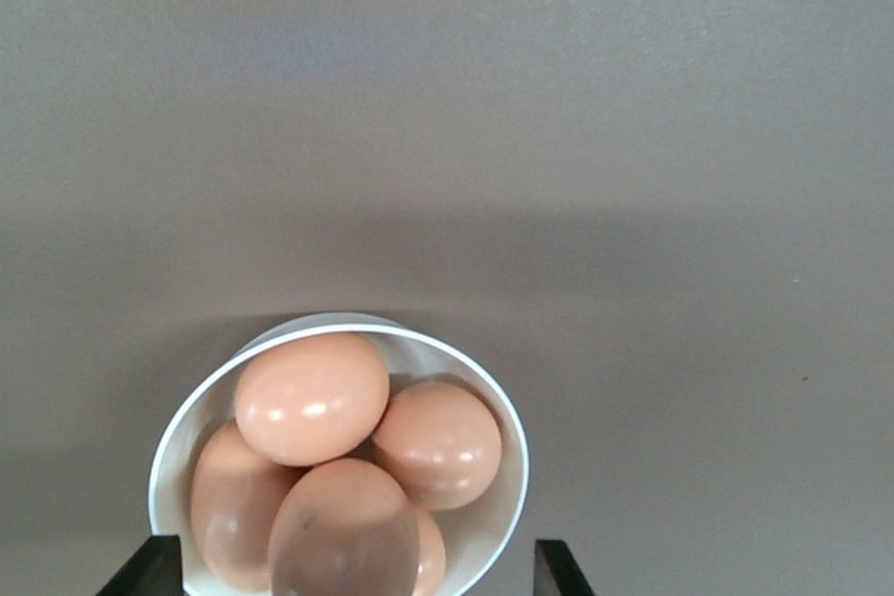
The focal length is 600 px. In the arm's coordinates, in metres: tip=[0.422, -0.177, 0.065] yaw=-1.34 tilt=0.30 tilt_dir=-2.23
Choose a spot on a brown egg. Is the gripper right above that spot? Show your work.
Brown egg: pixel (345, 539)
Where the gripper would land: (363, 551)
Error right in the picture ≈ -0.005 m
Error up in the picture ≈ 0.007 m
Picture right, in the arm's axes = (cos(yaw), sin(yaw)) = (cos(-1.34), sin(-1.34)) = (0.229, -0.973)
Picture up, in the arm's axes = (-sin(yaw), cos(yaw)) = (0.973, 0.229)
Move = error right * picture right + error up * picture up = -0.005 * (0.229, -0.973) + 0.007 * (0.973, 0.229) = (0.006, 0.006) m
Target = tip + move = (0.422, -0.177) + (0.006, 0.006) = (0.428, -0.171) m
Distance to move = sqrt(0.006^2 + 0.006^2) = 0.008 m
Lined up (within 0.02 m)? 0.008 < 0.02, so yes
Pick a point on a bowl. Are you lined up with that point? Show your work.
Bowl: pixel (477, 531)
Where the gripper would land: (363, 551)
Error right in the picture ≈ 0.044 m
Error up in the picture ≈ -0.025 m, ignoring height (the point only appears above the landing spot because of the viewpoint)
Picture right, in the arm's axes = (cos(yaw), sin(yaw)) = (cos(-1.34), sin(-1.34)) = (0.229, -0.973)
Picture up, in the arm's axes = (-sin(yaw), cos(yaw)) = (0.973, 0.229)
Move = error right * picture right + error up * picture up = 0.044 * (0.229, -0.973) + (-0.025) * (0.973, 0.229) = (-0.014, -0.049) m
Target = tip + move = (0.422, -0.177) + (-0.014, -0.049) = (0.408, -0.226) m
Distance to move = sqrt((-0.014)^2 + (-0.049)^2) = 0.051 m
Lined up (within 0.02 m)? 0.051 >= 0.02, so no
